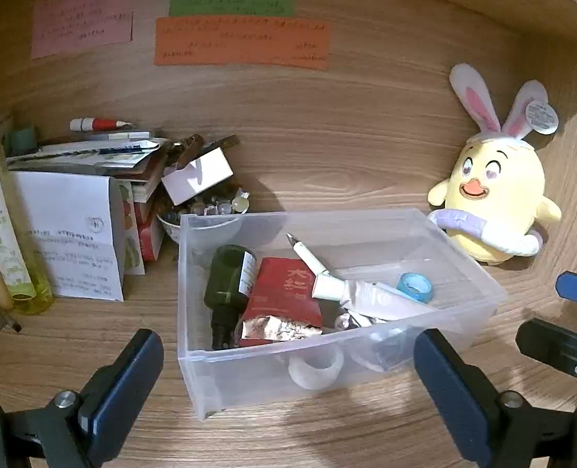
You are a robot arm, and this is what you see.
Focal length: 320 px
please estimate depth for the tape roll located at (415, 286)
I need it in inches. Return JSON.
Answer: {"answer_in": 12.5}
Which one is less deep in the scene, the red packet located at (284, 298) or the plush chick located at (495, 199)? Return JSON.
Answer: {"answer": "red packet"}
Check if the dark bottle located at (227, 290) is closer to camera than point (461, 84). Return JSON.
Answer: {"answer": true}
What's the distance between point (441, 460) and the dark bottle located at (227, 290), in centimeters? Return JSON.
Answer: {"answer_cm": 21.6}
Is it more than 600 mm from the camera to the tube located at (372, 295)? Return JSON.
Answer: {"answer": false}
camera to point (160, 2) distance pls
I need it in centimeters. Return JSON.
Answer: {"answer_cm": 27.5}
